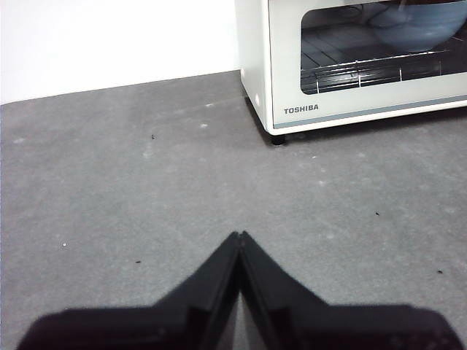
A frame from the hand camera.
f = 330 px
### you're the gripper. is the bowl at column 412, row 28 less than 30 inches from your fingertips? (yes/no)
Yes

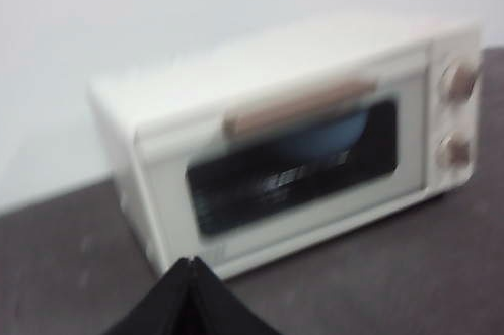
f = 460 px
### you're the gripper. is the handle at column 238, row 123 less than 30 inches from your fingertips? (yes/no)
Yes

